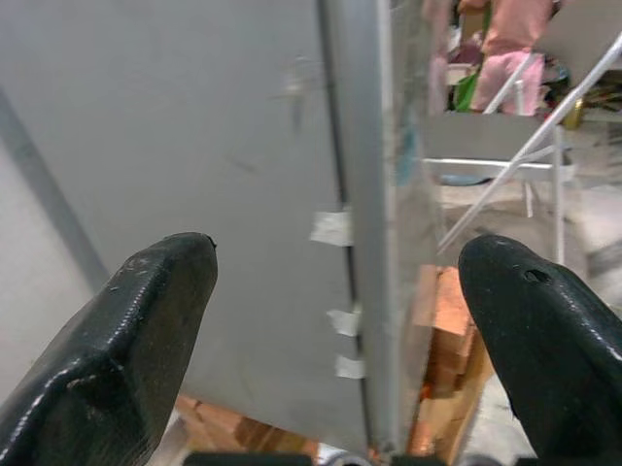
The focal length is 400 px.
true distance the spot at pixel 176,346 to the spot at pixel 387,83: 0.269 m.
camera-to-spot at pixel 599,300 distance: 0.069 m.
camera-to-spot at pixel 200,283 distance: 0.090 m.
distance from camera to the spot at pixel 176,346: 0.075 m.
distance camera to the spot at pixel 387,83: 0.294 m.
farther item, the spot at pixel 313,167 vs the spot at pixel 509,245: The spot at pixel 313,167.
the spot at pixel 287,172 camera depth: 0.375 m.
